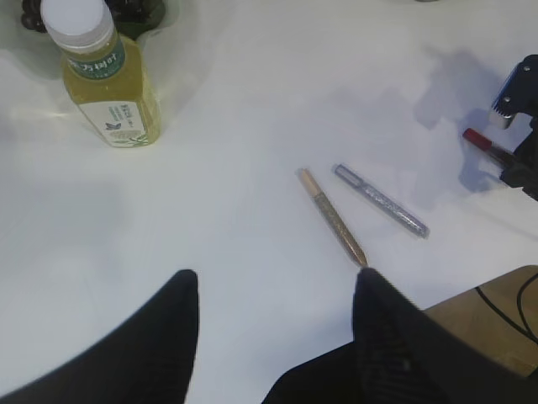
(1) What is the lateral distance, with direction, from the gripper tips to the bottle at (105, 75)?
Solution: Left: 0.124 m.
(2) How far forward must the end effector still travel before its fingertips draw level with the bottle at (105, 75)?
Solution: ~0.212 m.
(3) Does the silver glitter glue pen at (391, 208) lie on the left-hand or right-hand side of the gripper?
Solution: Right.
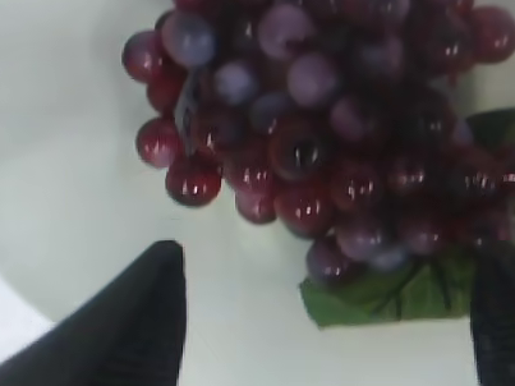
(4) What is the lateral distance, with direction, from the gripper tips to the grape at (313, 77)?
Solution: Left: 0.004 m.
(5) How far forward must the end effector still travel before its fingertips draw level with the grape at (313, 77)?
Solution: ~0.074 m.
